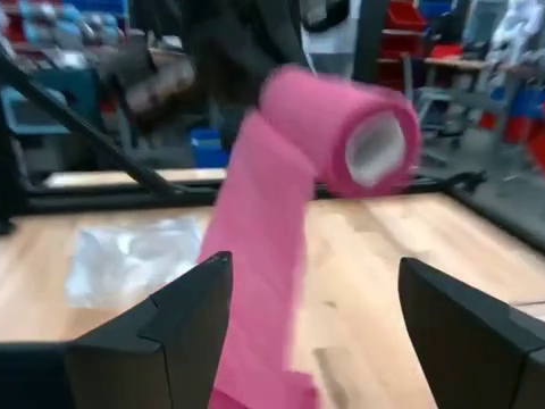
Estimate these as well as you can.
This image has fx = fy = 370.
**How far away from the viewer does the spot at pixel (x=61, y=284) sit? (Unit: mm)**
approx. 412 mm

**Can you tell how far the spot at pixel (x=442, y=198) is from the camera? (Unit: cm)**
approx. 66 cm

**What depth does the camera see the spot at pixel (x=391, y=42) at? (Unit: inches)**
approx. 158 in

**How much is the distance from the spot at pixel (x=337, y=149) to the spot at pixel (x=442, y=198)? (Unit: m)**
approx. 0.61 m

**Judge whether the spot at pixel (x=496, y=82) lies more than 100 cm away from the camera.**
yes

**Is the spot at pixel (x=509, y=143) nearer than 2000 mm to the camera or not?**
no

